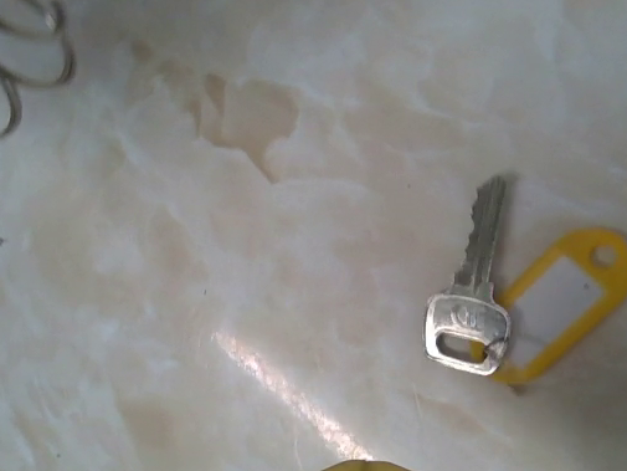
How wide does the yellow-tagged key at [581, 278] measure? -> Close to 22 mm.
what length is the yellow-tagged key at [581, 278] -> Around 40 mm, longest side.
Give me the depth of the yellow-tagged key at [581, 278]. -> Its depth is about 126 mm.
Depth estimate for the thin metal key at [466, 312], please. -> Roughly 138 mm.
